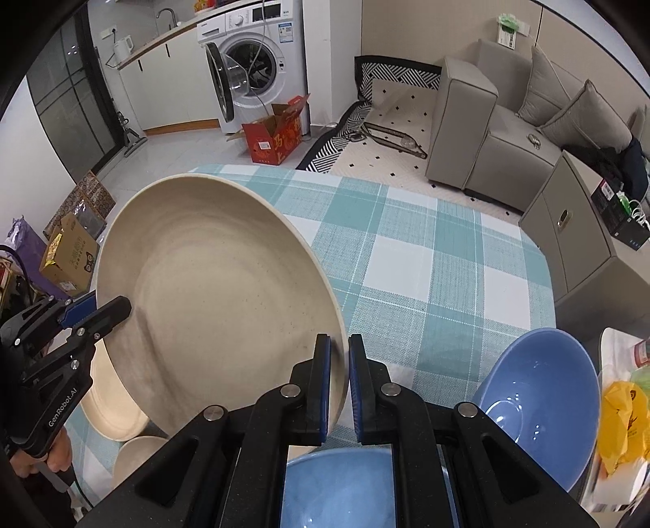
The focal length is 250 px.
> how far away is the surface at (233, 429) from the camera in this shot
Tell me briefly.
Roughly 6.4 cm from the viewpoint.
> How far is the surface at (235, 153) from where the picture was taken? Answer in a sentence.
It's about 120.0 cm away.
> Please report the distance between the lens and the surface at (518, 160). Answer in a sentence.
It's 69.2 cm away.
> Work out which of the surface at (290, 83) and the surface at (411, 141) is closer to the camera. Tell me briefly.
the surface at (290, 83)
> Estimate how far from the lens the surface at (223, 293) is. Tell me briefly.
Looks like 14.1 cm.
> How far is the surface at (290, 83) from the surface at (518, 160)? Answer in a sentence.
The distance is about 110.3 cm.
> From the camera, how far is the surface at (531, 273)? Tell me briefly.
Looks like 28.1 cm.
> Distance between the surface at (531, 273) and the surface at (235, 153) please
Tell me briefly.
Around 144.5 cm, point to point.
